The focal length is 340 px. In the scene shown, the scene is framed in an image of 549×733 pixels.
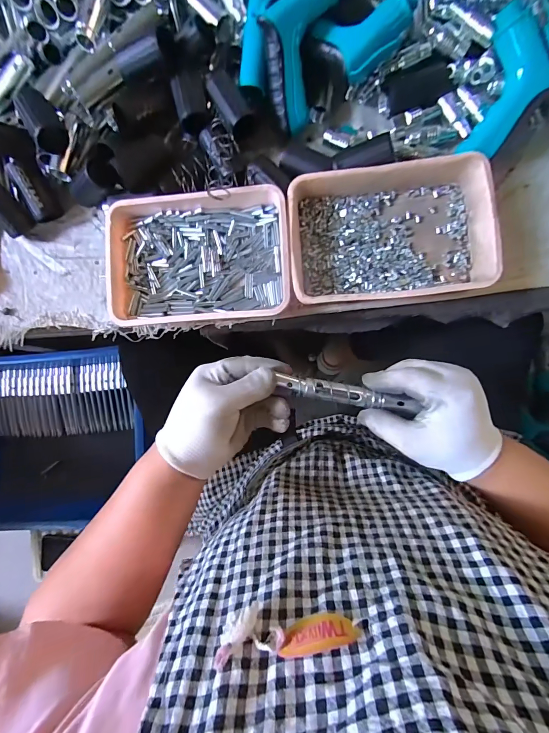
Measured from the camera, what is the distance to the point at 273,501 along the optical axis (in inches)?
11.03

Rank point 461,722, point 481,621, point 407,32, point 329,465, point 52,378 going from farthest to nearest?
1. point 52,378
2. point 407,32
3. point 329,465
4. point 481,621
5. point 461,722

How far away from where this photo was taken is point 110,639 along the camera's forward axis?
0.869 ft

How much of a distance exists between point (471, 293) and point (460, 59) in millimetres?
247

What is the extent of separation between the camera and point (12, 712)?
19.6cm

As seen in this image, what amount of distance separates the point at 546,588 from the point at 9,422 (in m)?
0.834

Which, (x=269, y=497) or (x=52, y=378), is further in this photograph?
(x=52, y=378)

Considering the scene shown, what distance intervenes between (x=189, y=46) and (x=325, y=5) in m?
0.141

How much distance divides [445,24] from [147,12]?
313mm

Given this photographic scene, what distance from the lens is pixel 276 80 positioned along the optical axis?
363mm

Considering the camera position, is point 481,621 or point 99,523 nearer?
point 481,621

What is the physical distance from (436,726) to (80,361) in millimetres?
696

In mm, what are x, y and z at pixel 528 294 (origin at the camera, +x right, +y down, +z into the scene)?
(272, -77, 368)

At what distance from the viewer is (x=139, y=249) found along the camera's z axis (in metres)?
0.396

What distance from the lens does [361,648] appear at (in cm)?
17.4

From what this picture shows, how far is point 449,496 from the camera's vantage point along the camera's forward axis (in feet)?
0.896

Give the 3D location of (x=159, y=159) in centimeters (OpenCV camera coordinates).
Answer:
(-13.0, -23.4, 38.9)

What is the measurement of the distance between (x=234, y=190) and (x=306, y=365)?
58.8 cm

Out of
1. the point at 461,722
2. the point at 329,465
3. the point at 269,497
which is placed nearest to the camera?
the point at 461,722

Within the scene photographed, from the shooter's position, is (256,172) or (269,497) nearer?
(269,497)

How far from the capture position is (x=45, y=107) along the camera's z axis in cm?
37.2

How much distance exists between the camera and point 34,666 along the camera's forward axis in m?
0.225

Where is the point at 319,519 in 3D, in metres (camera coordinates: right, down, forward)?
(0.034, 0.114, 0.257)
